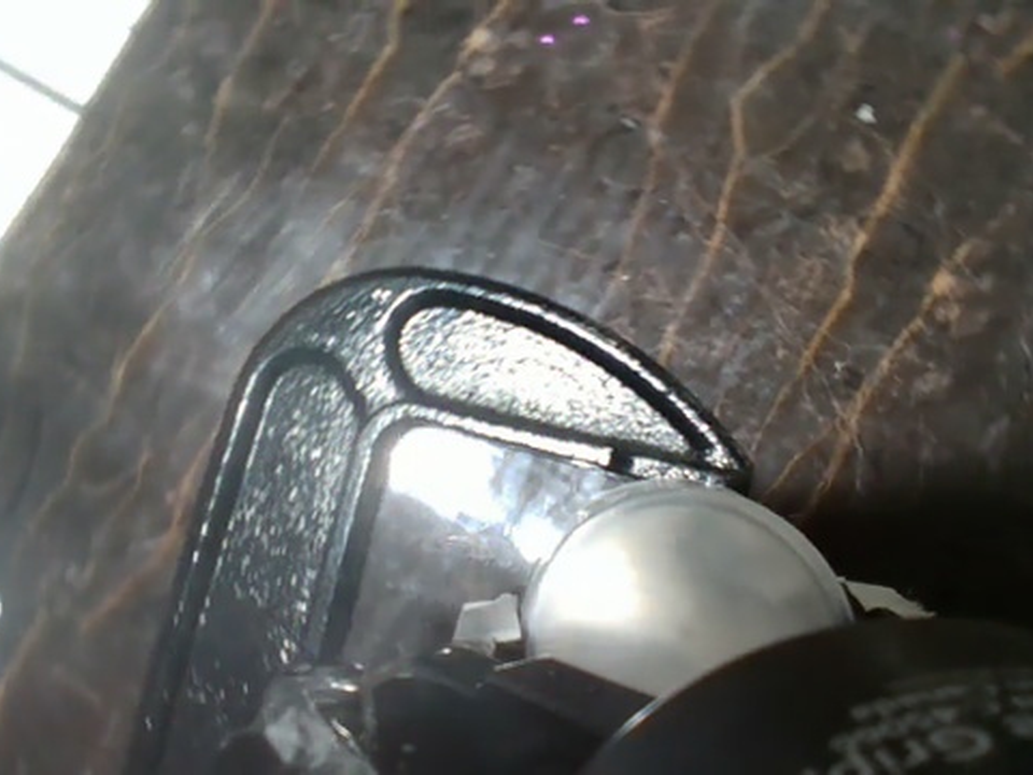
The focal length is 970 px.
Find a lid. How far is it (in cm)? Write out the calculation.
Location: (685, 586)
Edges: (525, 640), (792, 531)
Apparent span = sqrt((792 - 525)**2 + (640 - 531)**2) = 288 px
True span ~ 5.7 cm
Depth = focal length * true span / apparent span = 970 * 5.7 / 288 = 19.2 cm
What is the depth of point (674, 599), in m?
0.192
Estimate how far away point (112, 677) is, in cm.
27.1
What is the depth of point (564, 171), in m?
0.275
